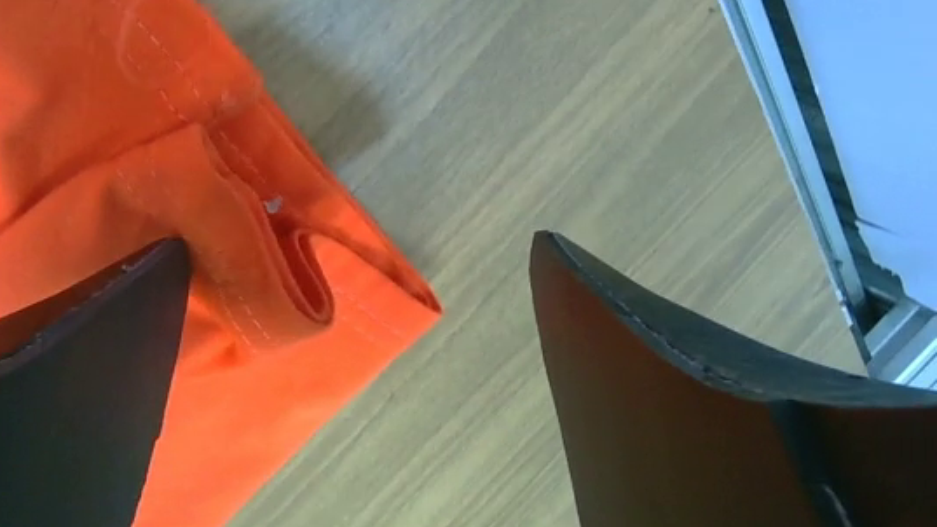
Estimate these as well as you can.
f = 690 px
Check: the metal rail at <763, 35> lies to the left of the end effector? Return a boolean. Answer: false
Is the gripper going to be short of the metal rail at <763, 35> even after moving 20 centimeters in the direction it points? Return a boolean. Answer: false
